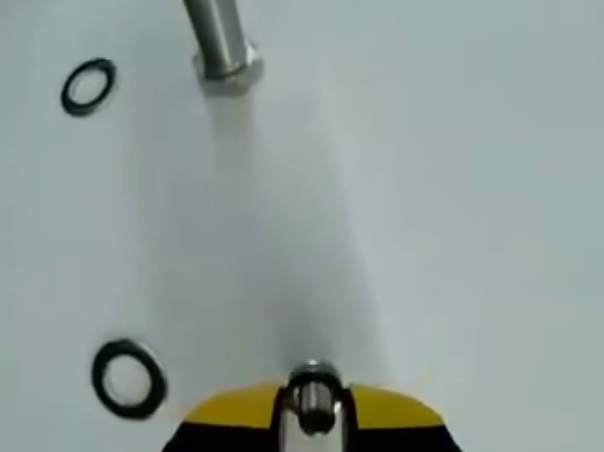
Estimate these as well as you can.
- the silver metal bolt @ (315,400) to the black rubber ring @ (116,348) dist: 8.6 cm
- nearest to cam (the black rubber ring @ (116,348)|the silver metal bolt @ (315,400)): the silver metal bolt
